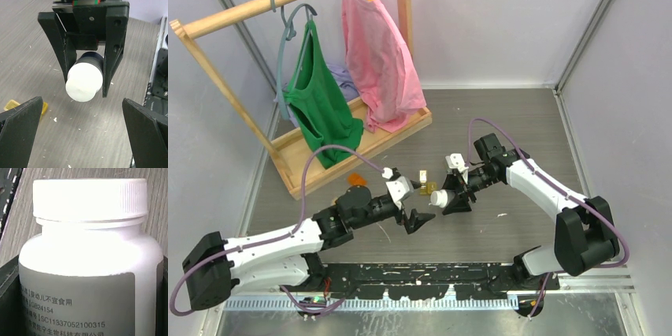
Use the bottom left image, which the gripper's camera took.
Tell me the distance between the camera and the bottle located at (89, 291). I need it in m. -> 0.092
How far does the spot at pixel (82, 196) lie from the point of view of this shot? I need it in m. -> 0.092
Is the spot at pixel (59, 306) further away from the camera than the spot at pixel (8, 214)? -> No.
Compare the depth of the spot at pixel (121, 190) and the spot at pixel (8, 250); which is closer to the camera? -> spot at pixel (121, 190)
